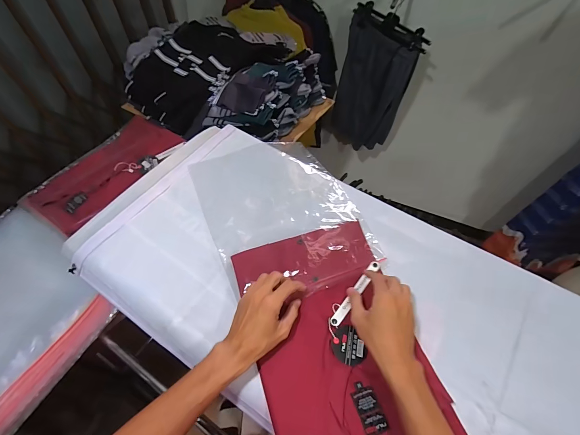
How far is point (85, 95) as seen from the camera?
4.499 feet

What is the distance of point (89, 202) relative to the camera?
2.240 ft

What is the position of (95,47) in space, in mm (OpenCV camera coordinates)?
(-891, -776, 1325)

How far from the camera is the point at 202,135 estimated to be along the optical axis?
730 mm

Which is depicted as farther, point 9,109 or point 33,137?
point 33,137

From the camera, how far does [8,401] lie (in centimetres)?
48.8

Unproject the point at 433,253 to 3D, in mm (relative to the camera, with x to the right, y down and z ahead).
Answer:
(275, 71, 576)

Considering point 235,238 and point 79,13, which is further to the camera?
point 79,13

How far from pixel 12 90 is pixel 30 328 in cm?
112.2

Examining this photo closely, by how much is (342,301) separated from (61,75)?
153.4 centimetres

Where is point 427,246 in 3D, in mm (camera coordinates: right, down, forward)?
(269, 57, 584)

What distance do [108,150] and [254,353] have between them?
692 millimetres

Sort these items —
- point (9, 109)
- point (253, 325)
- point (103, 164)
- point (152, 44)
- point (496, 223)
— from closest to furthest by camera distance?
point (253, 325) < point (103, 164) < point (152, 44) < point (9, 109) < point (496, 223)

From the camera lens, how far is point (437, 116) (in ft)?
4.778

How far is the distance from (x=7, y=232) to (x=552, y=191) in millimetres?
1775

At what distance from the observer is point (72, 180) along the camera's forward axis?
0.727 meters

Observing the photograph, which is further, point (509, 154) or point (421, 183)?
point (421, 183)

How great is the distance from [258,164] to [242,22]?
2.619ft

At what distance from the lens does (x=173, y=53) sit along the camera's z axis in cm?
87.3

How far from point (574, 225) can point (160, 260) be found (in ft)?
5.340

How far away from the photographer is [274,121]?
32.37 inches

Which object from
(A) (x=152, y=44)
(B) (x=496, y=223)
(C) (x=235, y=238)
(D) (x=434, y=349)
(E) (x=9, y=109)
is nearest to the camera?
(D) (x=434, y=349)

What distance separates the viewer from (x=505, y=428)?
421 millimetres
